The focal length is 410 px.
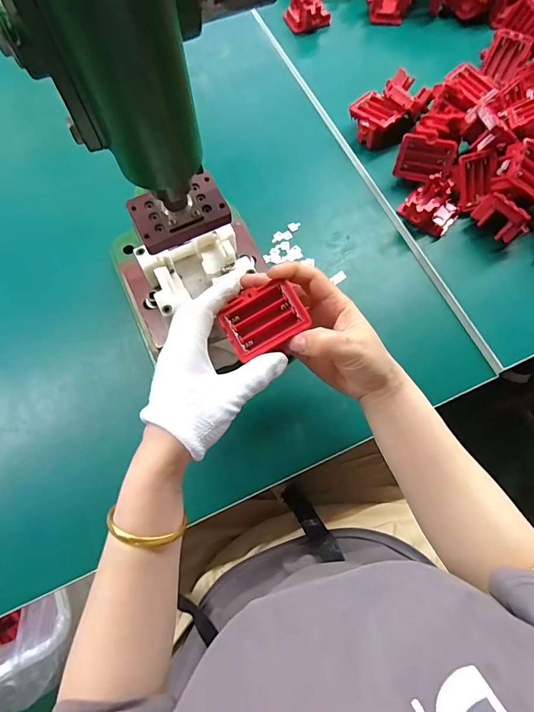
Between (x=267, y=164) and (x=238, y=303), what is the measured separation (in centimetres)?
32.0

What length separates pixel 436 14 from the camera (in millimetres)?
656

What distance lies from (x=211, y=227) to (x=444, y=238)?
0.328 m

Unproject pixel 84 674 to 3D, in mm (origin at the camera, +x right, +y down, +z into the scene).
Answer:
(-126, 220, 280)

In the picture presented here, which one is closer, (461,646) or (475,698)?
(475,698)

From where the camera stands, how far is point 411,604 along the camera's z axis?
24.1 cm

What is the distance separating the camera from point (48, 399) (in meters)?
0.447

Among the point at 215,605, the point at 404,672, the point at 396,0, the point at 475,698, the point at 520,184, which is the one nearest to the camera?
the point at 475,698

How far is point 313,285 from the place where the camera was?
0.338 m

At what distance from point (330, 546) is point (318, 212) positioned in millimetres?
400

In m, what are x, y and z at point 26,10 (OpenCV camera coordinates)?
(-0.106, -0.153, 0.179)

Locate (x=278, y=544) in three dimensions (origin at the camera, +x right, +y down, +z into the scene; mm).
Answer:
(13, 219, 470)

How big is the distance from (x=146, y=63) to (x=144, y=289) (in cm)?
24.8

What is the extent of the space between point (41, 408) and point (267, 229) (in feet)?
1.112

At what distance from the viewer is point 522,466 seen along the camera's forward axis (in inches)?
51.45

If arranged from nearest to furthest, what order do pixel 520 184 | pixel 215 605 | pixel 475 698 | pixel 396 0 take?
pixel 475 698
pixel 215 605
pixel 520 184
pixel 396 0

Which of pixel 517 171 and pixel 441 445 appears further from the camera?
pixel 517 171

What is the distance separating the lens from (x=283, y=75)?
61.3cm

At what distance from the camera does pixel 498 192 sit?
0.474m

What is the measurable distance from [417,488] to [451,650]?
0.156 metres

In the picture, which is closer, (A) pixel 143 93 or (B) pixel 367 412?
(A) pixel 143 93

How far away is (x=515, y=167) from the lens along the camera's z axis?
465 millimetres

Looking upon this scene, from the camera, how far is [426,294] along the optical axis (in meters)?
0.493
